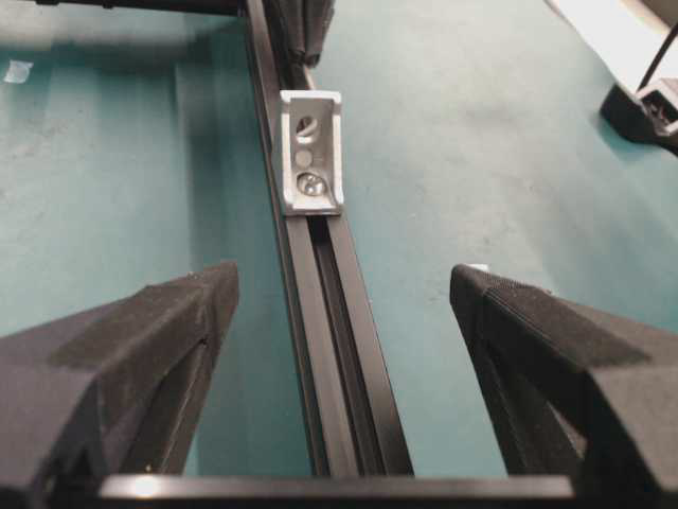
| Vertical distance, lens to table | 7 inches |
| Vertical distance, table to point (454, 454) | 0 inches |
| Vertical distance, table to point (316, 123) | 2 inches |
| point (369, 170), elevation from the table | 0 inches |
